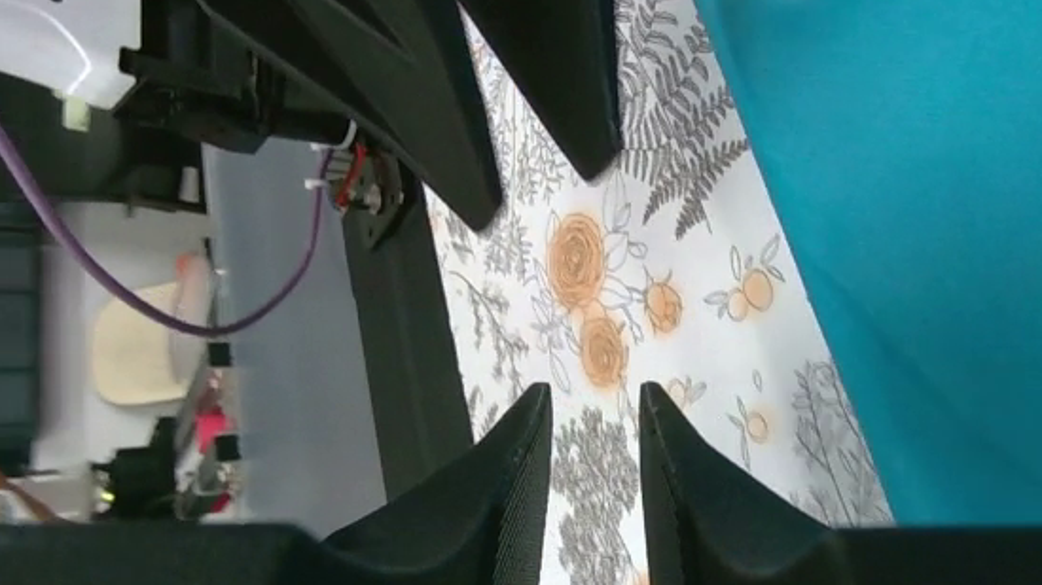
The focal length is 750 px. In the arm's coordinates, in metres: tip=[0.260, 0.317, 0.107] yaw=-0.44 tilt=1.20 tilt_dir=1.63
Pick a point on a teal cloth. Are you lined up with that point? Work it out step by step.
Teal cloth: at (961, 48)
Going straight down, the gripper lands at: (854, 388)
Offset right in the image ≈ 0.040 m
Offset up in the image ≈ 0.081 m
Image right, in the arm's axes = (cos(yaw), sin(yaw)) = (cos(-0.44), sin(-0.44)) = (0.905, -0.426)
Image up, in the arm's axes = (-sin(yaw), cos(yaw)) = (0.426, 0.905)
Move = offset right × image right + offset up × image up = 0.040 × (0.905, -0.426) + 0.081 × (0.426, 0.905) = (0.071, 0.056) m
Goal = tip + move = (0.260, 0.317) + (0.071, 0.056) = (0.331, 0.373) m
Distance to move = √(0.071² + 0.056²) = 0.090 m
Lined up (within 0.02 m)? 0.090 ≥ 0.02, so no
